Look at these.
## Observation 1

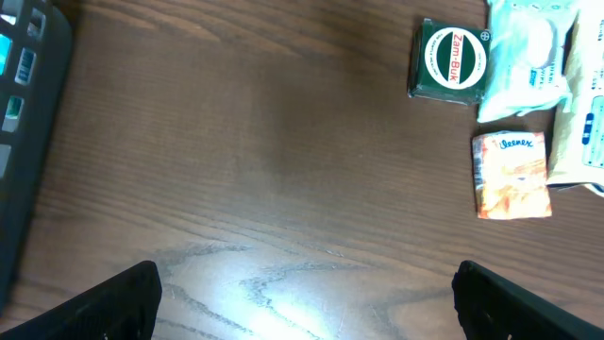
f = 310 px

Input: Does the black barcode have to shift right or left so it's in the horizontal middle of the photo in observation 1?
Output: right
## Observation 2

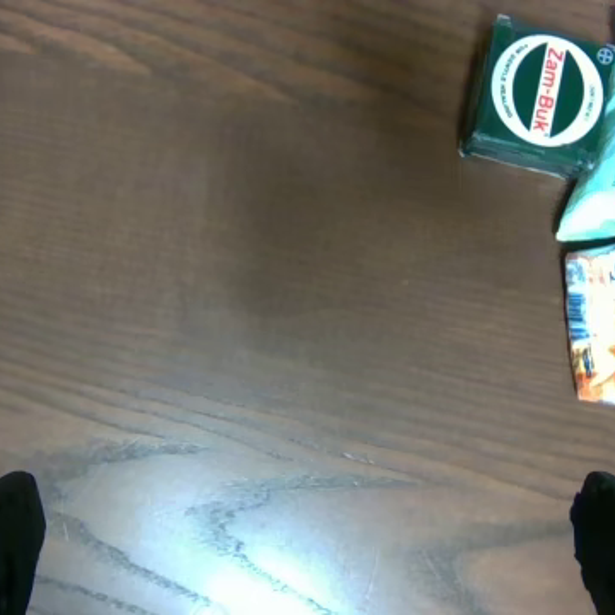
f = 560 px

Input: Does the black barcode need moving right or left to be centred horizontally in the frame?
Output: left
